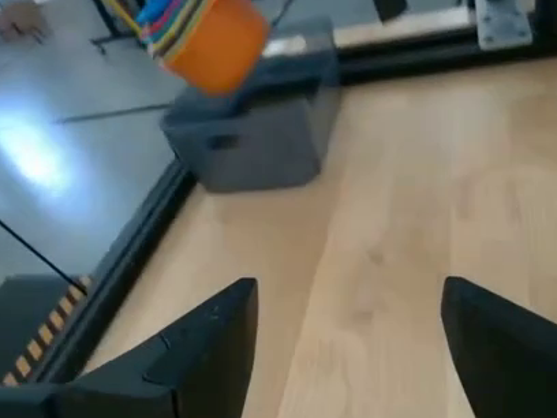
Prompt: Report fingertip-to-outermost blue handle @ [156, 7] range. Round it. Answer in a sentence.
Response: Distance from the claw tips to the outermost blue handle @ [156, 7] is estimated at 12 in.

